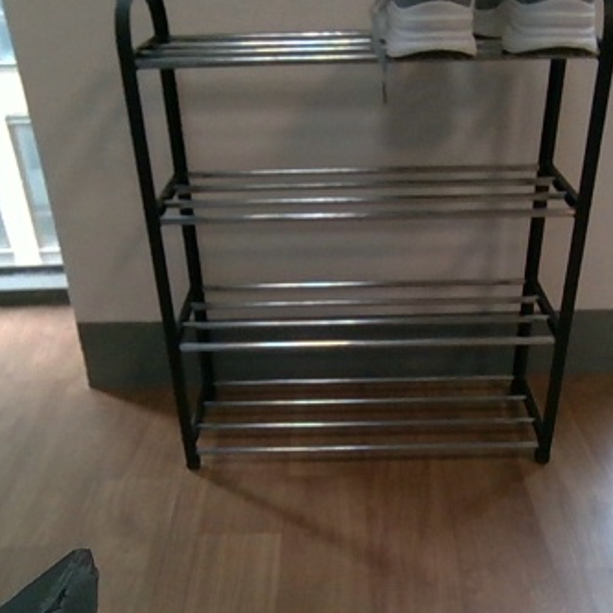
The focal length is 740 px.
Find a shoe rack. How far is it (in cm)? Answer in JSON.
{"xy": [472, 312], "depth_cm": 111.4}
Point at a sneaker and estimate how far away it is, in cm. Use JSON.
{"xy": [536, 6], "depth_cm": 64.1}
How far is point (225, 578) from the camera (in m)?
0.816
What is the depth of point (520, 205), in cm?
100.7
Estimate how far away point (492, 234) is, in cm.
106.2
